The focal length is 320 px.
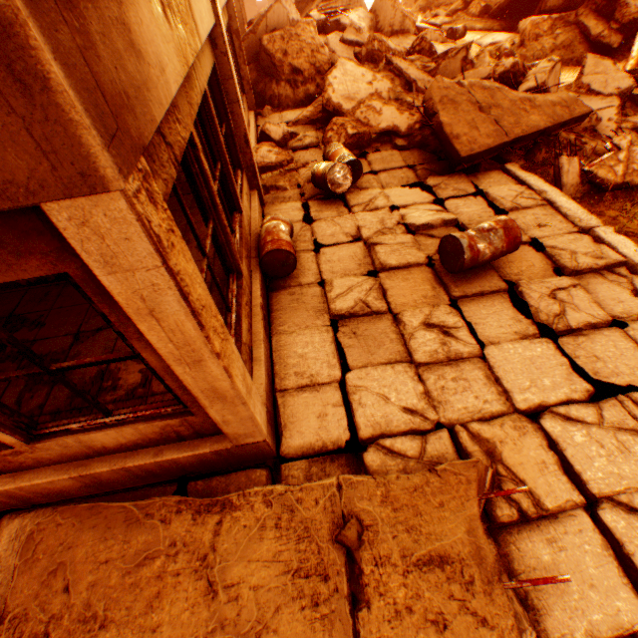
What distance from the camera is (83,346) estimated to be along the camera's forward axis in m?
3.90

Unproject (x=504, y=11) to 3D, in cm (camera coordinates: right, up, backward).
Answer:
(919, 1521, -1577)

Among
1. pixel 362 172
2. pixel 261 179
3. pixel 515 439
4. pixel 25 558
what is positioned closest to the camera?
pixel 25 558

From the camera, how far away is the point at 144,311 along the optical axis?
62.6 inches

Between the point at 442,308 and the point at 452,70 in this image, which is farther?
the point at 452,70

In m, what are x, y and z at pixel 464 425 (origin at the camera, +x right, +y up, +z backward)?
(1.48, -1.08, -3.25)

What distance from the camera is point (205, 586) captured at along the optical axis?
2207 mm

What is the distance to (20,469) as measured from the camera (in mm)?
2939

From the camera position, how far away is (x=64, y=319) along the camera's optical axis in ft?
14.0

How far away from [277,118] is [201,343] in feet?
32.2

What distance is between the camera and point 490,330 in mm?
3980

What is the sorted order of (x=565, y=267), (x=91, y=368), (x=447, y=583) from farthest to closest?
1. (x=565, y=267)
2. (x=91, y=368)
3. (x=447, y=583)

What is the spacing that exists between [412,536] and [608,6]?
1883 cm

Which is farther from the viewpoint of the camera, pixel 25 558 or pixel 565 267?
pixel 565 267

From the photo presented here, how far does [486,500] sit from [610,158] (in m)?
6.76

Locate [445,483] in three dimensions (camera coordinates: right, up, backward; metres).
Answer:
(0.99, -1.30, -2.51)

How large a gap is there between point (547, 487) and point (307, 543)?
215 centimetres

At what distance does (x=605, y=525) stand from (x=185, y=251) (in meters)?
3.78

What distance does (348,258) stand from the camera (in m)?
5.14

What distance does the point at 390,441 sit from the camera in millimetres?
3191

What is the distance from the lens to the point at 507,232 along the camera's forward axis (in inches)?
165

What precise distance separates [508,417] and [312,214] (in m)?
4.63

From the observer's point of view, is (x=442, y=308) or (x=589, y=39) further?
(x=589, y=39)
